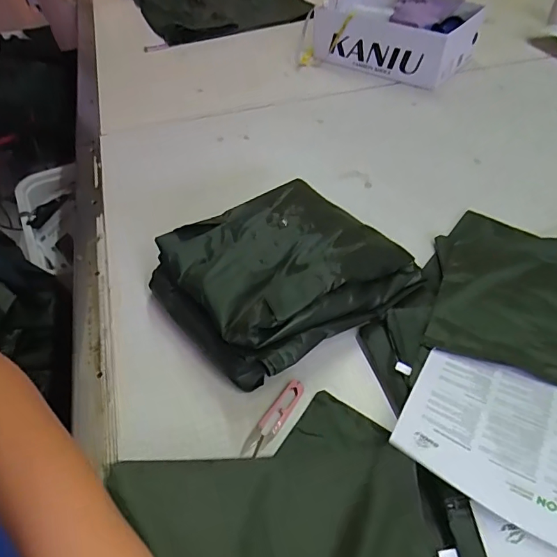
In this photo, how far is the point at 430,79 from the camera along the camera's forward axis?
111.5cm

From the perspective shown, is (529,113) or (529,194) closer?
(529,194)

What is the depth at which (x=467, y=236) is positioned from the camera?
693 millimetres

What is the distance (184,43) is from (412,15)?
66.5cm

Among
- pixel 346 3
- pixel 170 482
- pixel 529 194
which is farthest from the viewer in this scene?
pixel 346 3

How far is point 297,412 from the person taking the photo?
1.656 ft

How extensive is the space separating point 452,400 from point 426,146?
1.855 feet

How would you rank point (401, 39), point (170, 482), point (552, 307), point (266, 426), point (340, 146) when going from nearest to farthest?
point (170, 482) < point (266, 426) < point (552, 307) < point (340, 146) < point (401, 39)

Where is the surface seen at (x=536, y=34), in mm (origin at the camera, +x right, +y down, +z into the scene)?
(796, -752, 1383)

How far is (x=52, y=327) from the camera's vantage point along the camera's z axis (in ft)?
3.854

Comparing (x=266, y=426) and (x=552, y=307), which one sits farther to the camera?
(x=552, y=307)

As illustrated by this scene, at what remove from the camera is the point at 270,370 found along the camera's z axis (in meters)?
0.472

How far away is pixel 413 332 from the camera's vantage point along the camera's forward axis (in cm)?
55.0

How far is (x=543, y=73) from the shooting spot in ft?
3.587

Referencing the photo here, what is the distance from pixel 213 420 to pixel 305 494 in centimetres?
17.6

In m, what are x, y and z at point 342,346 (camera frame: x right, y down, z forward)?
(0.082, 0.088, 0.571)

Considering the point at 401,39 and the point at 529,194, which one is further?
the point at 401,39

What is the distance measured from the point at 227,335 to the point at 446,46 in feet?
3.090

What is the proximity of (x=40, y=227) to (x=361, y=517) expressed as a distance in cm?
137.5

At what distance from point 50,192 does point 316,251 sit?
1.383m

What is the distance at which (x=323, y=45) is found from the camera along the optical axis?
132.0cm

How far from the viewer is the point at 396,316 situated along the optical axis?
1.862 ft

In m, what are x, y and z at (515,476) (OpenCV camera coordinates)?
(0.224, 0.186, 0.420)
